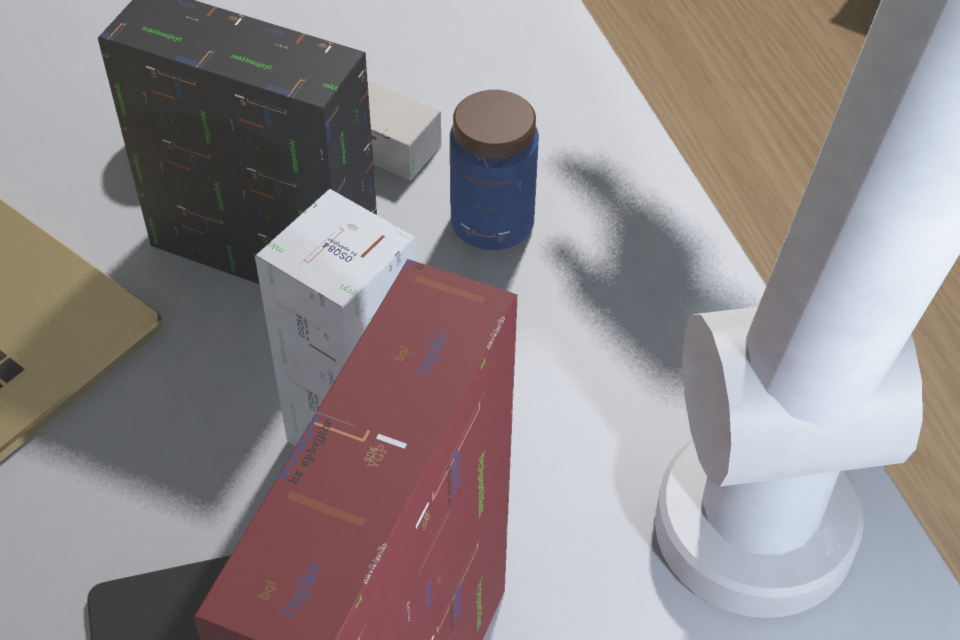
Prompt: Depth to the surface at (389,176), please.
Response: 45.8 in.

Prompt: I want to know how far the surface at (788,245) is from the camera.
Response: 27.7 in.

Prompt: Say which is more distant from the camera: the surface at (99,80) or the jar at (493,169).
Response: The surface at (99,80).

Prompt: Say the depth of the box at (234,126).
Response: 37.8 in.

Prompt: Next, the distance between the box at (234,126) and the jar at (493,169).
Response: 7.5 in.

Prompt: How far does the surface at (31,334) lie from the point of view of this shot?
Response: 41.1 in.

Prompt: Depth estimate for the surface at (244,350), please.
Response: 41.4 in.

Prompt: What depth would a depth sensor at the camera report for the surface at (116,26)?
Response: 37.7 in.

